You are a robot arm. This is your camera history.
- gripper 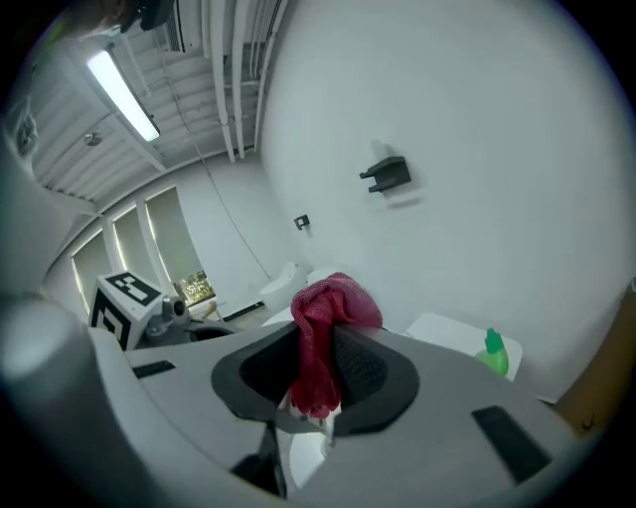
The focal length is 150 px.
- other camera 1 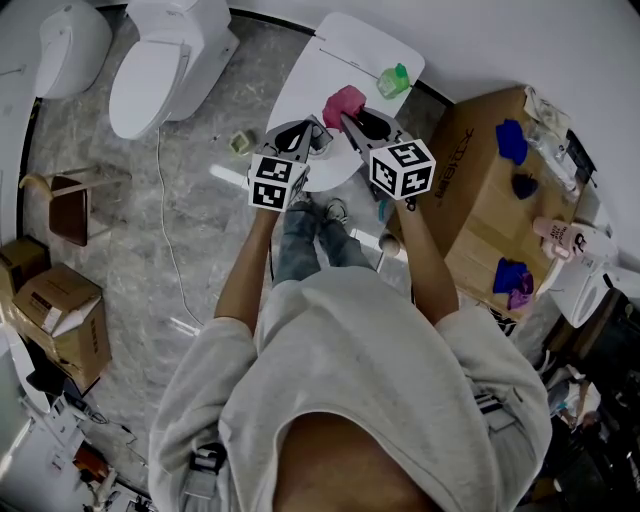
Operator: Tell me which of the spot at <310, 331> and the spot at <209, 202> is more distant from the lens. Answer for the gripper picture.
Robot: spot at <209, 202>
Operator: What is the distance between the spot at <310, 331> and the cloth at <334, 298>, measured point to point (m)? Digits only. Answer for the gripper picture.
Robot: 0.03
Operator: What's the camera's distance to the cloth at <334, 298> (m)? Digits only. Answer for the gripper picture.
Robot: 0.10
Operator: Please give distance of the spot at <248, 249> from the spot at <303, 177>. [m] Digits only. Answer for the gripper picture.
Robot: 1.67
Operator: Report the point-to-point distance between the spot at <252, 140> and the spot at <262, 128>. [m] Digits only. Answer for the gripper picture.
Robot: 0.65
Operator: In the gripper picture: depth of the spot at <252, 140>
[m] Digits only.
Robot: 2.16
